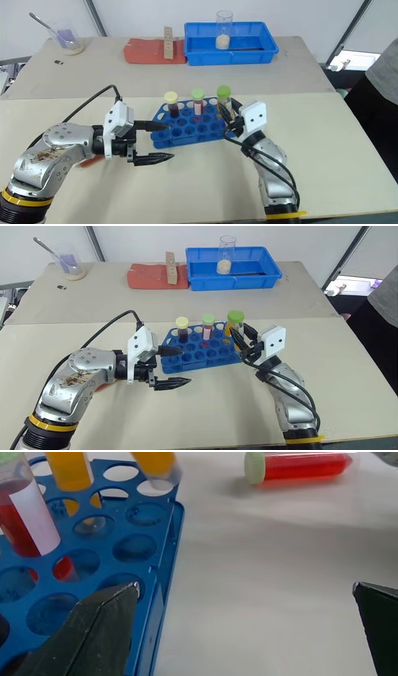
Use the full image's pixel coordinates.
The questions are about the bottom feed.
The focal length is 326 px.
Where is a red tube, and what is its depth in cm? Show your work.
Location: (303, 465)
Opposite edges: (245, 467), (346, 467)
Apparent size = 346 - 245 = 101 px
Physical size ≈ 10.7 cm
Depth = focal length · physical size / apparent size = 326 · 10.7 / 101 = 34.5 cm
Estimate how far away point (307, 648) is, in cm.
20.9
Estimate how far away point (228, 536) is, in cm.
28.1
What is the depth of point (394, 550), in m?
0.275
